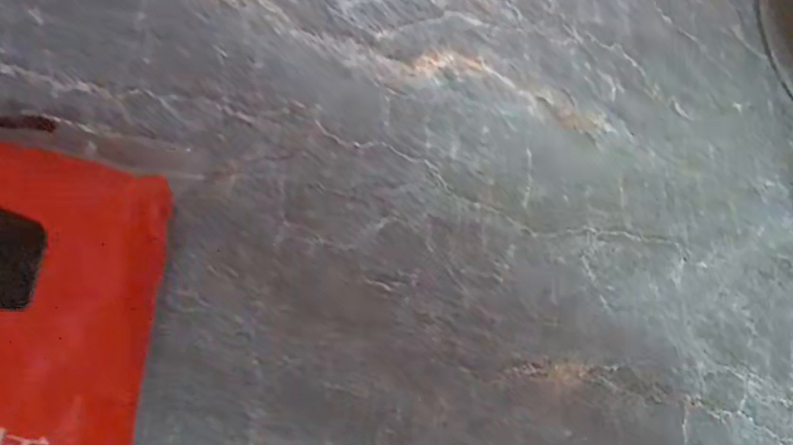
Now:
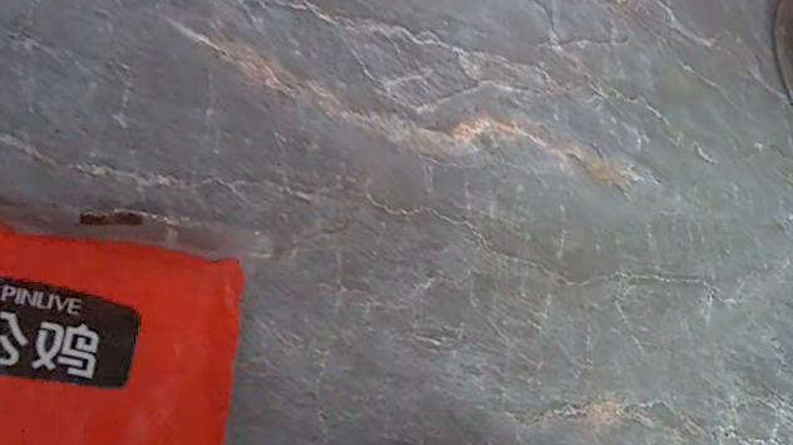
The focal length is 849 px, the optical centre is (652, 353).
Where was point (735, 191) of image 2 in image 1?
[712, 151]
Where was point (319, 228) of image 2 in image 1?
[261, 154]
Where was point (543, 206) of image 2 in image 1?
[509, 150]
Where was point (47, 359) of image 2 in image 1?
out of view
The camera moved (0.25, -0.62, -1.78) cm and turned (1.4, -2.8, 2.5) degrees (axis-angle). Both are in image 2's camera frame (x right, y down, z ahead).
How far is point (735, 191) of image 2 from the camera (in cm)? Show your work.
In image 1: (712, 151)
Lens distortion: small, but non-square pixels can throw off triangulation
Depth ≈ 41.3 cm
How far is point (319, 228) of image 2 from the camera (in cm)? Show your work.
In image 1: (261, 154)
Lens distortion: small, but non-square pixels can throw off triangulation
Depth ≈ 27.6 cm
